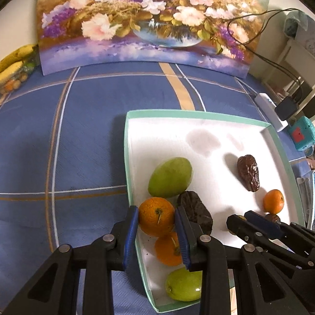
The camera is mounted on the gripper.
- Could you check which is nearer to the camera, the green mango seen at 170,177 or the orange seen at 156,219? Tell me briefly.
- the orange
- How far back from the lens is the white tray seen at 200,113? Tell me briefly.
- About 20.9 centimetres.
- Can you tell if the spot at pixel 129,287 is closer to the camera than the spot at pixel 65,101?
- Yep
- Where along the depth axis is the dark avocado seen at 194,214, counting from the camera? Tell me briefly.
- Depth: 13.6 centimetres.
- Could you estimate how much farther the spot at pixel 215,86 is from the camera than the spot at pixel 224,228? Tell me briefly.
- Around 14.8 centimetres, I think.
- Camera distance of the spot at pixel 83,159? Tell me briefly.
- Roughly 17.0 centimetres.
